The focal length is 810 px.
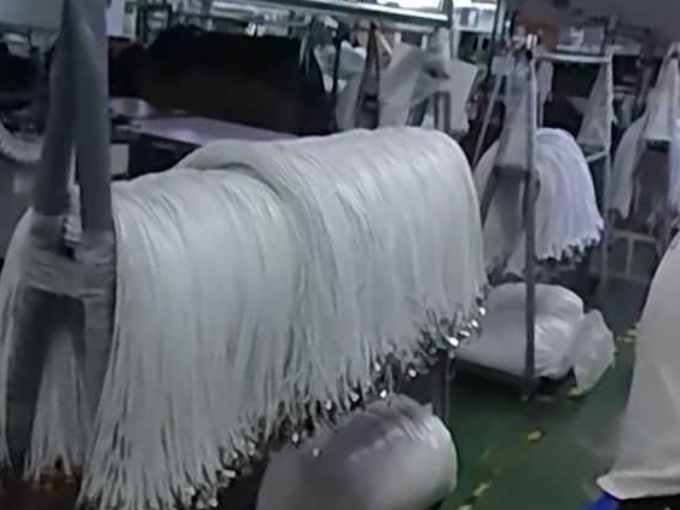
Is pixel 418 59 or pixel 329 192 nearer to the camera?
pixel 329 192

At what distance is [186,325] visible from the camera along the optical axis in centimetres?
106.3

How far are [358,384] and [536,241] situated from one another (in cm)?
142.7

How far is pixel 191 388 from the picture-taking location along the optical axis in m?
1.095

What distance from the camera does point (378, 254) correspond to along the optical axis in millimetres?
1345

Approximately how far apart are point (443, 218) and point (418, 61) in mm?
383

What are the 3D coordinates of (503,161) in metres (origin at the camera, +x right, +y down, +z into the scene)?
(0.500, -0.288, 2.503)

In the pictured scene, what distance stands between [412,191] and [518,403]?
4.686ft

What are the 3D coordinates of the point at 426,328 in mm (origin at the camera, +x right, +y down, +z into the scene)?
(162, 136, 1518)

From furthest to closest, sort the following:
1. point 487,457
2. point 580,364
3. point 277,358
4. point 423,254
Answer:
1. point 580,364
2. point 487,457
3. point 423,254
4. point 277,358

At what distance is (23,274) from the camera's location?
1.096 metres

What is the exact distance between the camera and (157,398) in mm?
1040

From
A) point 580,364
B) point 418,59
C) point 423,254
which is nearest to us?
point 423,254

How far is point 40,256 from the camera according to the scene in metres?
1.083

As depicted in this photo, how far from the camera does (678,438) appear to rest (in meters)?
1.110

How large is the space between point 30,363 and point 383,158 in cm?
71.2

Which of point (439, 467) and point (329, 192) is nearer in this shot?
point (329, 192)

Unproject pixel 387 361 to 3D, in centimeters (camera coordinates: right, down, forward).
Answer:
(8.0, 18.2, 138.7)

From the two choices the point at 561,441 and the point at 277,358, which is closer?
the point at 277,358

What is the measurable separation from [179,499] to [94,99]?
531 millimetres

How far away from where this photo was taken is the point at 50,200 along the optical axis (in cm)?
107.3

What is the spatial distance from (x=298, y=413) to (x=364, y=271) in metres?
0.248

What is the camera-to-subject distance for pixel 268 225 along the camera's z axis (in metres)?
1.196
